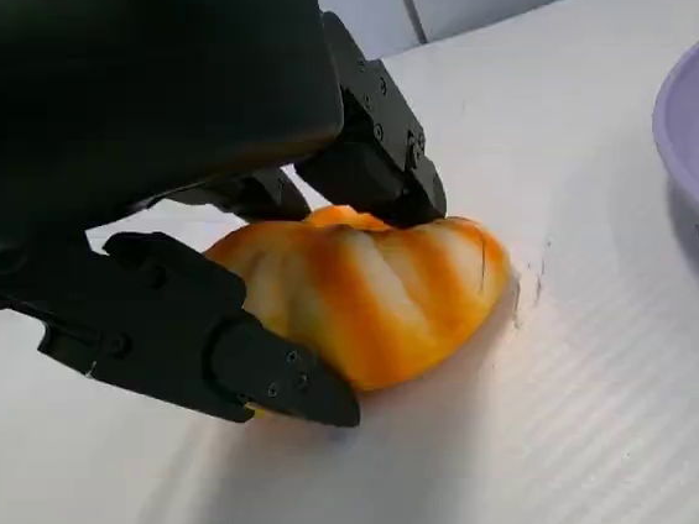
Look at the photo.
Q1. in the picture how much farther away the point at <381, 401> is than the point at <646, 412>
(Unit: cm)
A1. 3.9

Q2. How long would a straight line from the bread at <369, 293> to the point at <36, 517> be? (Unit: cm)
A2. 16.2

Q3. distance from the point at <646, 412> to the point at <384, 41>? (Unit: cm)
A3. 37.4

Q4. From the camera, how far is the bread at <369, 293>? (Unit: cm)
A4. 13.1

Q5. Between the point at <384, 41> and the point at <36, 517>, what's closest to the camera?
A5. point at <36, 517>

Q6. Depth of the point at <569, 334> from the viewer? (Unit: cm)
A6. 14.0

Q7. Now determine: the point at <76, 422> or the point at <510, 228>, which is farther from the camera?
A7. point at <76, 422>

